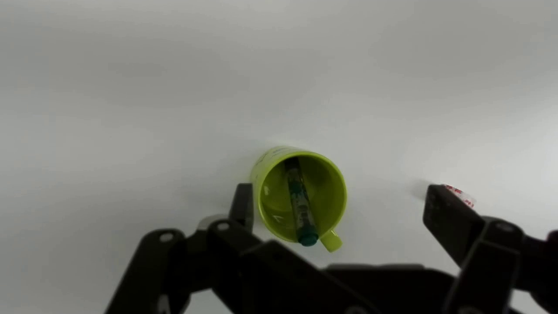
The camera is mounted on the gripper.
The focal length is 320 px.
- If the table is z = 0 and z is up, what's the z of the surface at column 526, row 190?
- Measured up from the table, the surface at column 526, row 190 is at 0.0 inches.
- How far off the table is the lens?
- The camera is 14.6 inches above the table.
